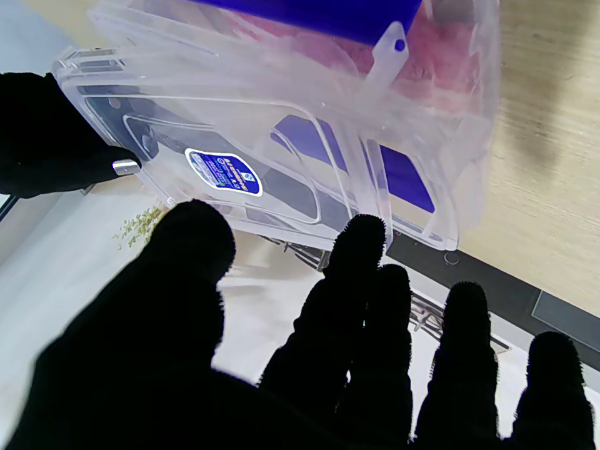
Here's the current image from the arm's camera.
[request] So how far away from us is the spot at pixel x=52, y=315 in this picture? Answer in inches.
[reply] 32.0
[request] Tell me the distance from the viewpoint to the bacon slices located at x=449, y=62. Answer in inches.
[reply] 5.5
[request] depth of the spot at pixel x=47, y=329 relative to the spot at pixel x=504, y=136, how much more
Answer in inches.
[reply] 24.4
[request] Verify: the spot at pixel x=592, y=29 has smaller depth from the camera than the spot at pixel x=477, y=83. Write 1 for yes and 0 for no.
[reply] 1
